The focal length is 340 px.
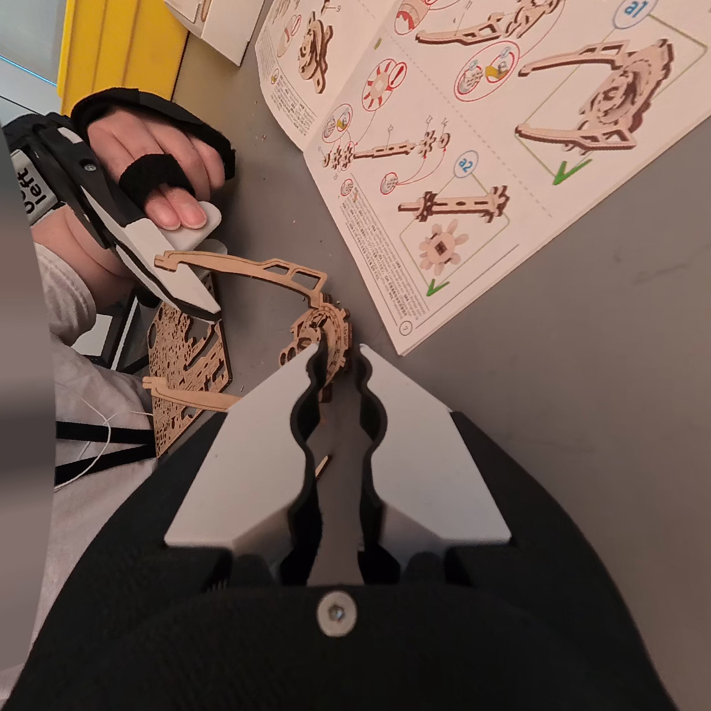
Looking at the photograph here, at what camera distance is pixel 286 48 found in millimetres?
216

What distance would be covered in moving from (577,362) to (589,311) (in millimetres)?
15

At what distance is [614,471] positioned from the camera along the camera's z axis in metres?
0.096

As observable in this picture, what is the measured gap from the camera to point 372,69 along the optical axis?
0.183 metres

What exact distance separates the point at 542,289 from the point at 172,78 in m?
0.532

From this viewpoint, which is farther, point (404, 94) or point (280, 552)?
point (404, 94)

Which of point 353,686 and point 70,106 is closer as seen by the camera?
point 353,686

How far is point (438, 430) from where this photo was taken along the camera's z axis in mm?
89

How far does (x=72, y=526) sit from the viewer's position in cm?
27.5

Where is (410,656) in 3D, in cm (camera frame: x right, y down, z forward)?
(0.7, 4.0, 4.4)

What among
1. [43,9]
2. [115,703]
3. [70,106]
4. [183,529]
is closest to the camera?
[115,703]

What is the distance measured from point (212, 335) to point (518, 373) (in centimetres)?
24.9

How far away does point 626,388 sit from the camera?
0.318ft

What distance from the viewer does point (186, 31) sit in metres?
0.417

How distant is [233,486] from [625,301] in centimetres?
11.4

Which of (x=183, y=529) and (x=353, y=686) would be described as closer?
(x=353, y=686)

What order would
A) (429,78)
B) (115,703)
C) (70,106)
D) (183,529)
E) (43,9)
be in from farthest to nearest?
1. (43,9)
2. (70,106)
3. (429,78)
4. (183,529)
5. (115,703)

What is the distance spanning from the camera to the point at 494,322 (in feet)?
0.410

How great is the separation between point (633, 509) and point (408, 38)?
0.675ft

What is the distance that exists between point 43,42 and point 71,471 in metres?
2.933

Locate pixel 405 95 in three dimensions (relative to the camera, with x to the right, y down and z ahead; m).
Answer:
(0.022, -0.117, 0.165)

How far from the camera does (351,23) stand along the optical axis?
18.7 centimetres

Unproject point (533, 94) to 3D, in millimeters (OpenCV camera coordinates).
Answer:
(60, -88, 125)
